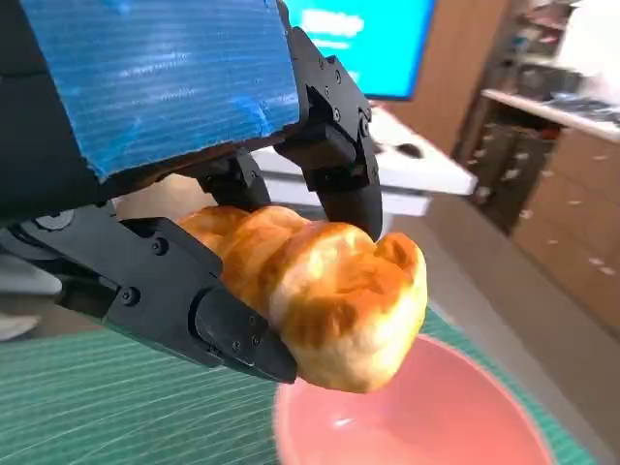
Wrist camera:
Q: does the spot at (566, 132) exceed 1.5 m in distance from the camera
A: Yes
Q: Which of the pink bowl @ (417, 418) and the spot at (520, 196) is at the front, depth-wise?
A: Looks like the pink bowl @ (417, 418).
Q: Next, the distance between the pink bowl @ (417, 418) and the spot at (485, 221).
A: roughly 2.72 m
Q: Need depth of the spot at (485, 221) from the camera.
A: Roughly 2.77 m from the viewpoint.
Q: what depth is the spot at (481, 118) at
A: About 2.88 m from the camera.
Q: How far is the spot at (453, 75) to the spot at (490, 294)?
A: roughly 1.70 m
Q: Distance from the spot at (555, 47) to the spot at (520, 196)?
A: Around 1.03 m.
Q: What's the camera's distance to the spot at (490, 294)?
A: Around 1.97 m.
